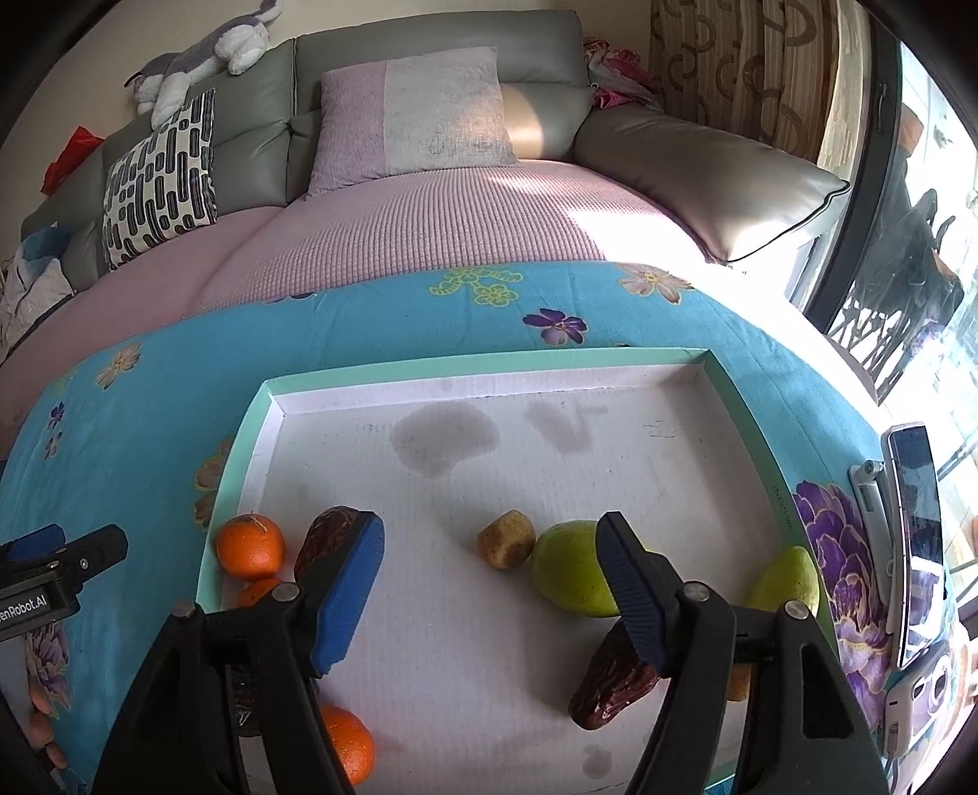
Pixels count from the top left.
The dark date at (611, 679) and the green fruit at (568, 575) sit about 5 centimetres from each other.
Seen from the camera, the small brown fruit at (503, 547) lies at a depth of 15 centimetres.
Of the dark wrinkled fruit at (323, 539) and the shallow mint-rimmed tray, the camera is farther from the shallow mint-rimmed tray.
